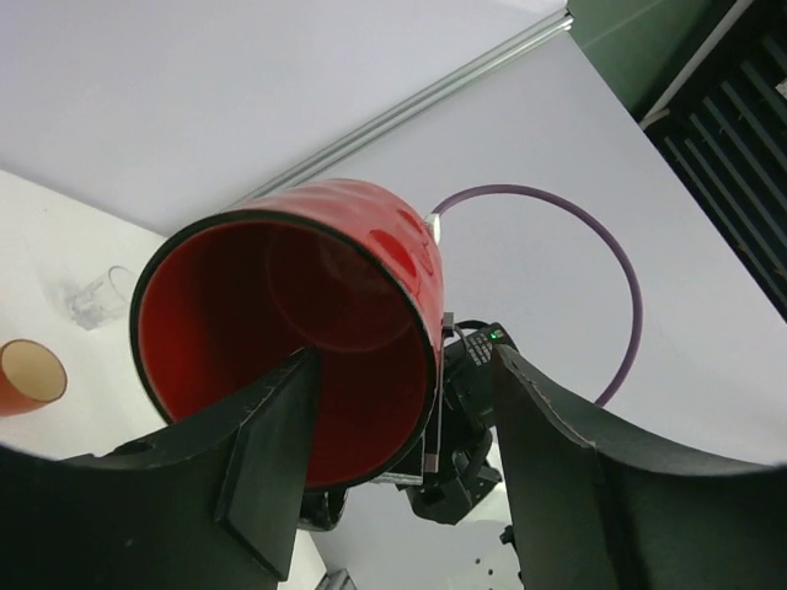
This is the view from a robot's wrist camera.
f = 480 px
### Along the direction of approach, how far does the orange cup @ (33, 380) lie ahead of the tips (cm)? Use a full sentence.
The axial distance from the jaws to the orange cup @ (33, 380) is 13.0 cm.

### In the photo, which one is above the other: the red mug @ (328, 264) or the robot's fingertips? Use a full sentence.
The red mug @ (328, 264) appears above the robot's fingertips in the photo.

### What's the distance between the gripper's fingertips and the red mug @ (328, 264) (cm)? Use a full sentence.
The red mug @ (328, 264) is located 5.6 cm from the end effector's fingertips.

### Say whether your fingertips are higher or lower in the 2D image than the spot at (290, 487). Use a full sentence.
In the 2D image, the fingertips appear higher than the spot at (290, 487).

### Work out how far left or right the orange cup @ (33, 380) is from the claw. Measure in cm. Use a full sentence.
Measured sideways from the fingers, the position of the orange cup @ (33, 380) is 32.8 cm to the left.

